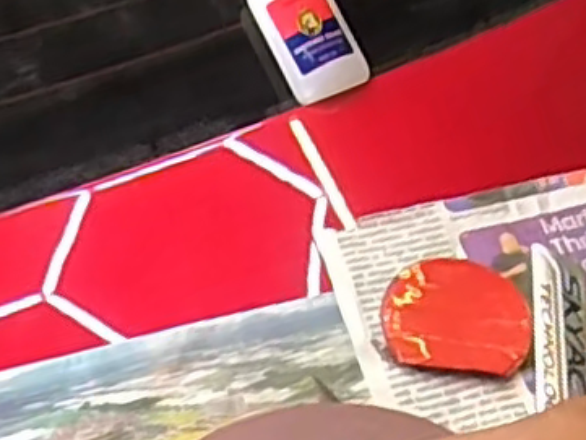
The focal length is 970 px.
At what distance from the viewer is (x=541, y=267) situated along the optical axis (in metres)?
0.400

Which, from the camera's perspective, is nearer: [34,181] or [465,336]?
[465,336]

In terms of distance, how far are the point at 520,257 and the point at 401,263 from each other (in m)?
0.050

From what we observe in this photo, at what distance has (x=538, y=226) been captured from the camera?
1.359 ft

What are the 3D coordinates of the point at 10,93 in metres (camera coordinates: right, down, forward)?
(-0.130, -0.058, 0.445)

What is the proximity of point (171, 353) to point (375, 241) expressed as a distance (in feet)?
0.324

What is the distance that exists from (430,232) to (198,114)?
0.126 metres

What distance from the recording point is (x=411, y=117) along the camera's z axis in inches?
98.43

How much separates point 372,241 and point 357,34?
119 mm

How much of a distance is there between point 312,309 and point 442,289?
5.3cm

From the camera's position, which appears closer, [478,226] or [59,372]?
[59,372]

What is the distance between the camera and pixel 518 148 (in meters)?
2.575

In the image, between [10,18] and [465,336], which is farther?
[10,18]

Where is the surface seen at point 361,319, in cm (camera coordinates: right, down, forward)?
(2.7, 3.9, 38.4)

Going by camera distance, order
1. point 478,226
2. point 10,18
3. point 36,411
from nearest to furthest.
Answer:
point 36,411 → point 478,226 → point 10,18

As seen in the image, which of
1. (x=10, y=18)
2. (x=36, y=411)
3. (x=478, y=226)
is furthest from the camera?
(x=10, y=18)

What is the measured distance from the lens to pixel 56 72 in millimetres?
452

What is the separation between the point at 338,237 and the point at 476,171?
216.5 cm

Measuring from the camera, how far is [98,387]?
36.2 centimetres

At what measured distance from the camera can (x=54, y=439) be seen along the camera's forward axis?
349 millimetres

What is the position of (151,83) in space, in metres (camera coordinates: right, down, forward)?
(-0.067, -0.065, 0.461)

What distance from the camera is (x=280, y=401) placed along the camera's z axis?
36.1 centimetres

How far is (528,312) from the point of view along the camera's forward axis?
38.3cm
